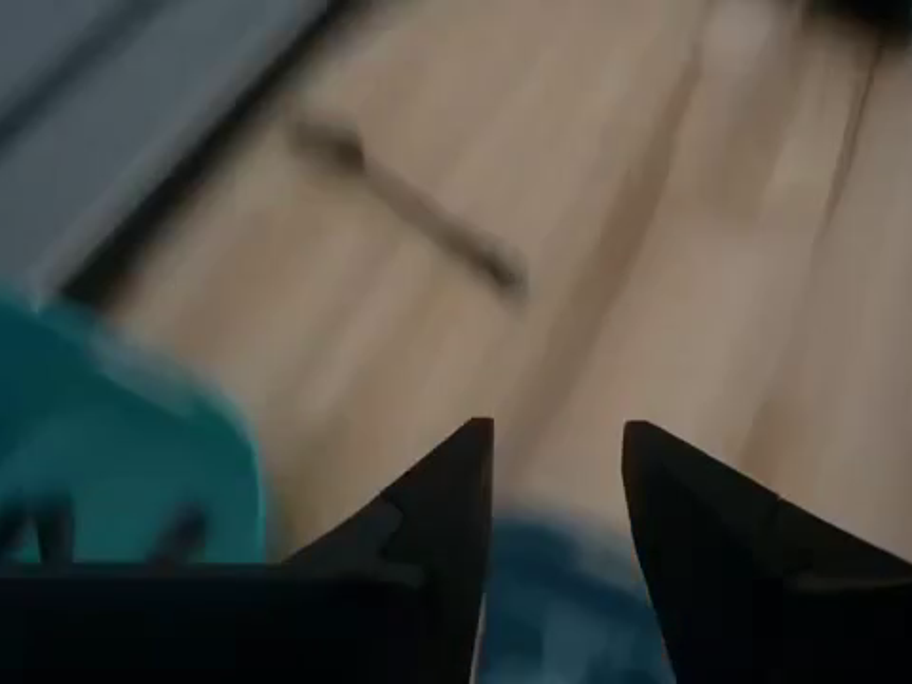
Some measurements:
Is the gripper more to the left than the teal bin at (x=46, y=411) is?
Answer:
no
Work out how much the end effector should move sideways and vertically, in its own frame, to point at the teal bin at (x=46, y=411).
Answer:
253 millimetres left; 83 millimetres down
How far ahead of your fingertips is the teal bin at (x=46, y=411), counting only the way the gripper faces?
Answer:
188 millimetres
